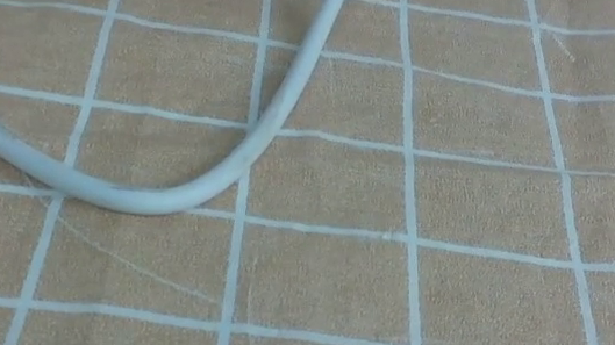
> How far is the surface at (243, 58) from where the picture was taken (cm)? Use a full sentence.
Measured from the camera, the surface at (243, 58) is 32.7 centimeters away.
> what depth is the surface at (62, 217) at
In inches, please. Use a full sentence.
The surface at (62, 217) has a depth from the camera of 10.4 inches.
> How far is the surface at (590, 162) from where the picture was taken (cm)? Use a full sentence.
The surface at (590, 162) appears at a camera distance of 32.5 centimeters.
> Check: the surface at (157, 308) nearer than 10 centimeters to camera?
no
